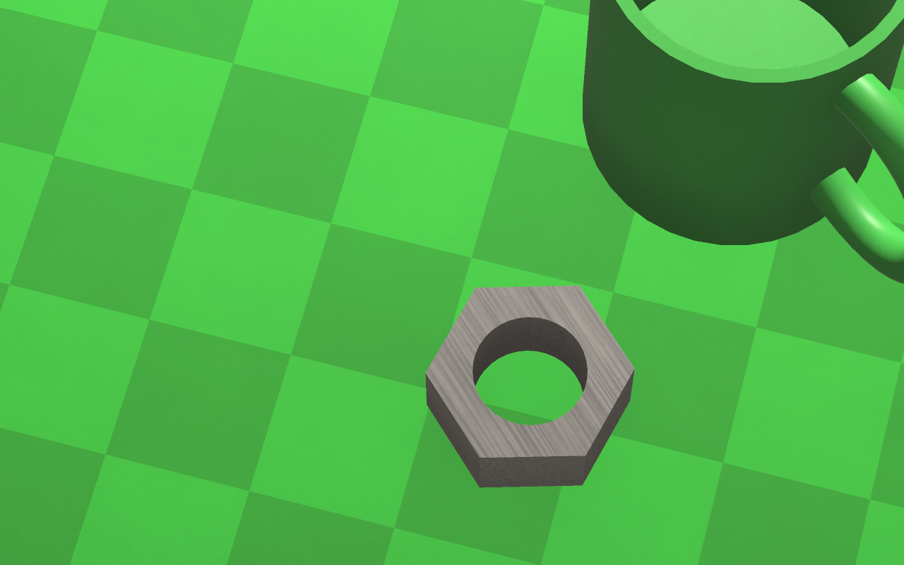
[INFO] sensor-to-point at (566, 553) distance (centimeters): 65.7
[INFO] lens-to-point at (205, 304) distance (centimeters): 67.9
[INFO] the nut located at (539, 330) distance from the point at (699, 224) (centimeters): 4.4
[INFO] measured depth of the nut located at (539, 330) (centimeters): 66.2
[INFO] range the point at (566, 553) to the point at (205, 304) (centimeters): 9.8
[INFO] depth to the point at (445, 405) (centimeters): 64.8
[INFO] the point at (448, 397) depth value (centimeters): 64.8
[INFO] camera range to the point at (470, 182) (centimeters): 68.9
